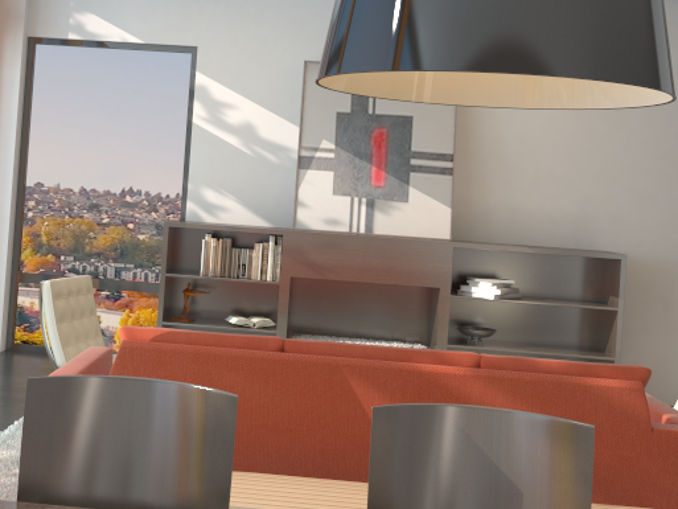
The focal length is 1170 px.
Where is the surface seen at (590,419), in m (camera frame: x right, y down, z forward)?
(0.94, 0.62, 4.65)

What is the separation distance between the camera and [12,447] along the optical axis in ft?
19.4

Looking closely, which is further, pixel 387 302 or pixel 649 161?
pixel 649 161

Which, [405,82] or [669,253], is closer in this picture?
[405,82]

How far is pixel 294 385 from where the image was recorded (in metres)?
4.61

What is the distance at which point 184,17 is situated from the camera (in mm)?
9311

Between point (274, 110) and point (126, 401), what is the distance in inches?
269

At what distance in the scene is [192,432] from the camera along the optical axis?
8.75 ft

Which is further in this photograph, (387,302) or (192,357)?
(387,302)

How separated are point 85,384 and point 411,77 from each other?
107 cm

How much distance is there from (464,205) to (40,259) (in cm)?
346

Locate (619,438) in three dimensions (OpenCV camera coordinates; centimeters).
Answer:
(105, 69, 467)

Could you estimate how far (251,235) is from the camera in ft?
30.4

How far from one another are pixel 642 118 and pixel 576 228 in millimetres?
1001

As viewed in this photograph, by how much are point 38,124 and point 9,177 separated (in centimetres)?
52

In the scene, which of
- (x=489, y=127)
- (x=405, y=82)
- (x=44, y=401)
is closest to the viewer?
(x=405, y=82)

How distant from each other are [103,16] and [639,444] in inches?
241

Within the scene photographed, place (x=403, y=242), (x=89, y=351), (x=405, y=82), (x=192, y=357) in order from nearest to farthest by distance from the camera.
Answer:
(x=405, y=82)
(x=192, y=357)
(x=89, y=351)
(x=403, y=242)

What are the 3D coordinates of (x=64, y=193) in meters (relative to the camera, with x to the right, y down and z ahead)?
(-2.25, -0.49, 9.42)

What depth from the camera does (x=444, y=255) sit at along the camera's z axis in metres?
8.78

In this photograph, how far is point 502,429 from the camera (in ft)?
8.94

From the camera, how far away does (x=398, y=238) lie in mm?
8762

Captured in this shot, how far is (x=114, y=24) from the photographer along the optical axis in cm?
929
